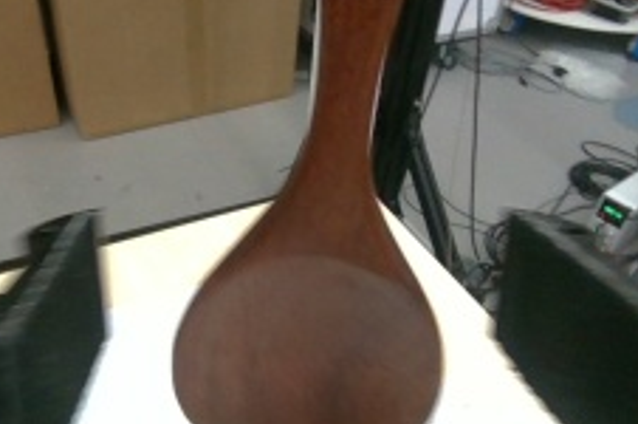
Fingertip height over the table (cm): 28.9
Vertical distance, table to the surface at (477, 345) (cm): 0.0
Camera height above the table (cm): 36.1
